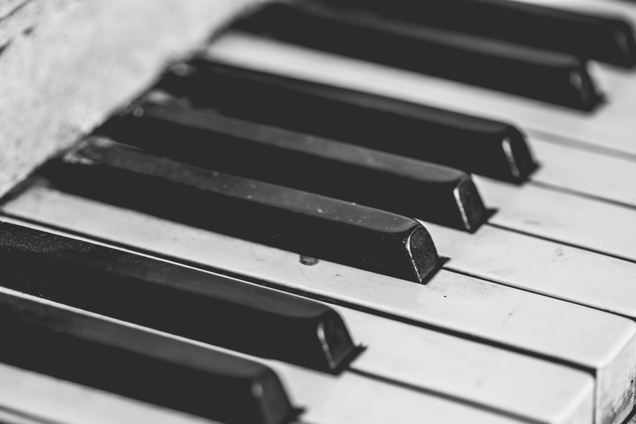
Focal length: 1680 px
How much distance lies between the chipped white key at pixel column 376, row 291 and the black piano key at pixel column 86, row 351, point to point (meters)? 0.061 m
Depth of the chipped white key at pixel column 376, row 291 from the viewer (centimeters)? 33.7 cm
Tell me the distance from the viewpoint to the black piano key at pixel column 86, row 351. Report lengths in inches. 12.4 in
